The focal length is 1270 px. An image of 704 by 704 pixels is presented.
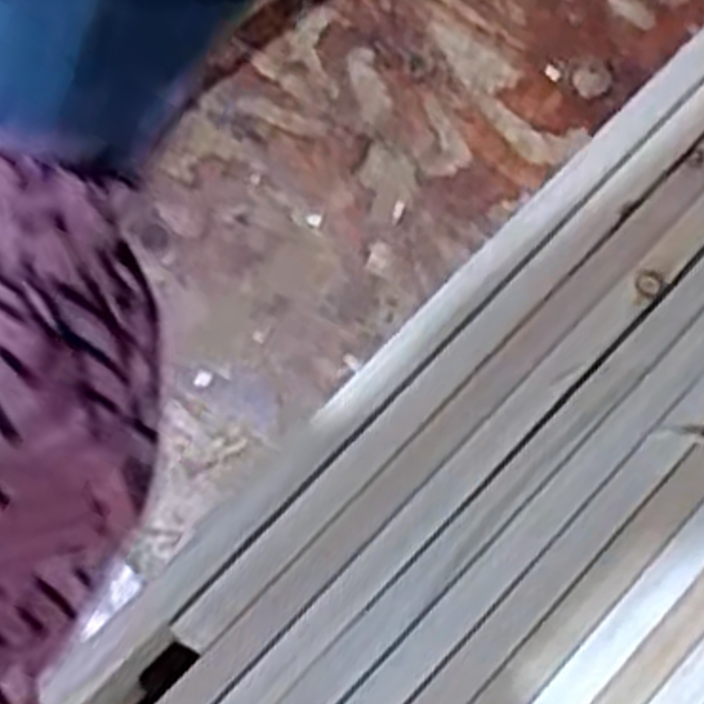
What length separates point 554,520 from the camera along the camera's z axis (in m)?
0.440

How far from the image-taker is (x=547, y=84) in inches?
22.43

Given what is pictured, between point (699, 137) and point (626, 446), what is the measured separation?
129mm

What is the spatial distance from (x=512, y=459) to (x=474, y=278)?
71 millimetres

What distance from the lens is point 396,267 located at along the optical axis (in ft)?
1.784

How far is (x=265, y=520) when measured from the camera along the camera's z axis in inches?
17.85

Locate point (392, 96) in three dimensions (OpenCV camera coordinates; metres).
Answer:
(0.019, -0.114, 0.574)

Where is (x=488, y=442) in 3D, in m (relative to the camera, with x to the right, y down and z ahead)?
(0.049, 0.032, 0.452)

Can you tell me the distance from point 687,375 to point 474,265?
89mm

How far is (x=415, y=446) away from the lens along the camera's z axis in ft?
1.491

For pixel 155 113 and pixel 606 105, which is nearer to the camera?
pixel 155 113

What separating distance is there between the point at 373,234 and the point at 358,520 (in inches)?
5.90

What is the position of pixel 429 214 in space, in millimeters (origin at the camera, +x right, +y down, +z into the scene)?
(34, -59, 551)

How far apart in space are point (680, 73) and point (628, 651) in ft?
0.751

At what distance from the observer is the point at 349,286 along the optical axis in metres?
0.542

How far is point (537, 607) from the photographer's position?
43.1 centimetres

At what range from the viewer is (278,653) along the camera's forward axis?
43.4cm

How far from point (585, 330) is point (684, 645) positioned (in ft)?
0.392

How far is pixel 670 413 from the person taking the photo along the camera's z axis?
447 mm

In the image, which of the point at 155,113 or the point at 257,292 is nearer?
the point at 155,113
